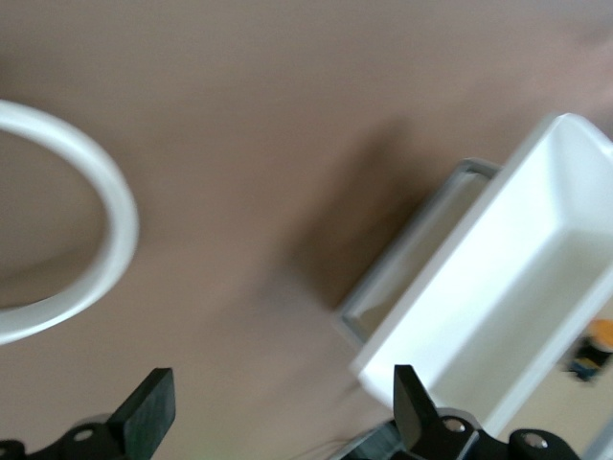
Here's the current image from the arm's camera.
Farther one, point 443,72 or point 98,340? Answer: point 443,72
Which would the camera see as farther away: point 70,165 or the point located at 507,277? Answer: the point located at 507,277
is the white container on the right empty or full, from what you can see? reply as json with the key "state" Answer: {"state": "empty"}
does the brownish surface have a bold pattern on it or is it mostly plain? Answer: it looks mostly plain, with just soft shading and shadows across it.
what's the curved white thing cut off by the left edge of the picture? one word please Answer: ring
